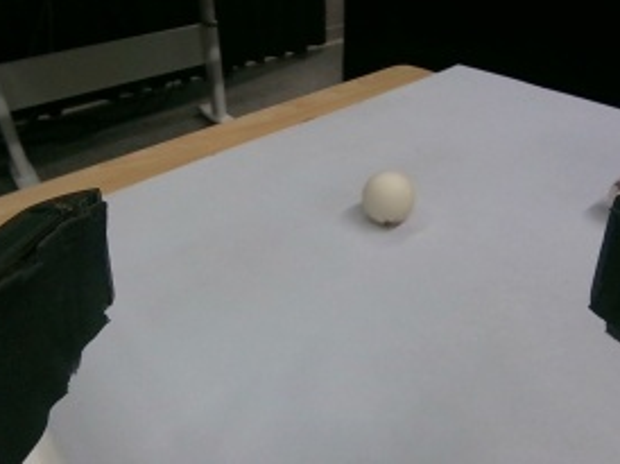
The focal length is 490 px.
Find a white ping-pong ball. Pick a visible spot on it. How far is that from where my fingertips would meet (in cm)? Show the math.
Where the fingertips would meet: at (350, 221), depth: about 11.2 cm
White ping-pong ball: at (388, 191), depth: about 35.7 cm
Ahead = object depth - fingertip depth = 35.7 - 11.2 = 24.5 cm
Right of the fingertips: about 5.1 cm
Down from the fingertips: about -0.7 cm
Total distance = sqrt(ahead^2 + right^2 + down^2) = sqrt(24.5^2 + 5.1^2 + (-0.7)^2) = 25.0 cm
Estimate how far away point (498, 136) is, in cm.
49.8
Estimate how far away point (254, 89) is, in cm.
228.1
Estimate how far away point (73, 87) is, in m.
1.65
